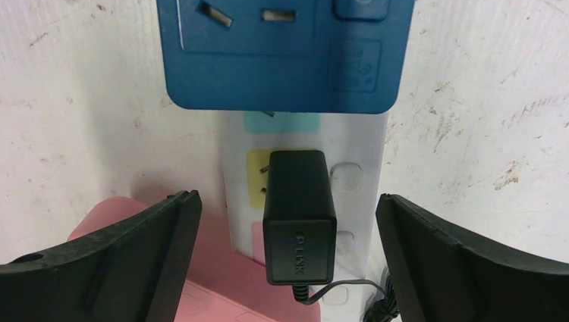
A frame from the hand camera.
Taking depth into account, what's the distance between point (4,51) and point (113,149)? Answer: 6.6 cm
If I'm looking through this camera, how far away is point (113,149)? Answer: 18.4 cm
Measure how much further back point (474,142) is relative to point (4,51). Answer: 3.1 cm
How do point (151,94) and point (376,301) compare, which is closer to the camera? Answer: Point (151,94)
If I'm looking through this camera, how far away is point (529,160)? Answer: 19.7 cm
Give me the range from the camera to point (29,64). Answer: 16.2 cm
